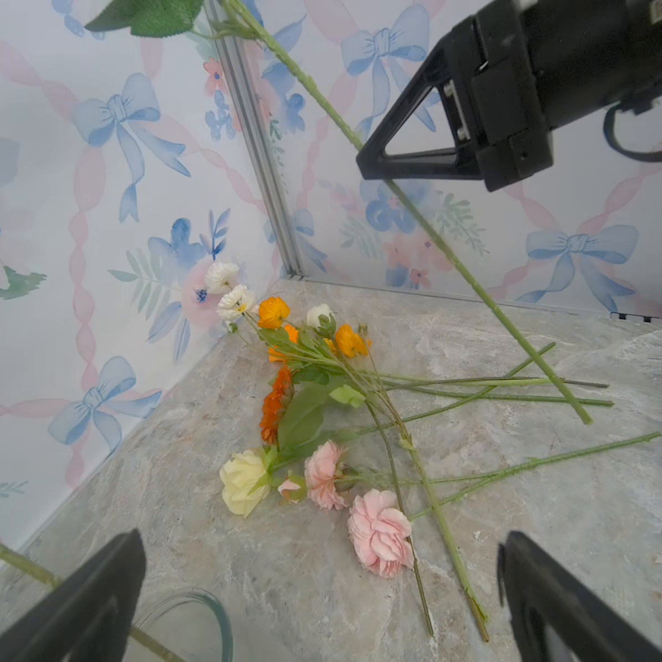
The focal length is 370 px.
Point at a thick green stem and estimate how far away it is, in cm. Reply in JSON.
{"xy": [506, 472], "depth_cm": 42.1}
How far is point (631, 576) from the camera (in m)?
0.33
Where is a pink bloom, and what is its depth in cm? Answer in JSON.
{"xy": [378, 525], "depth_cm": 36.6}
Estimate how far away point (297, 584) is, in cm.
39.3
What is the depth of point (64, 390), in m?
0.55
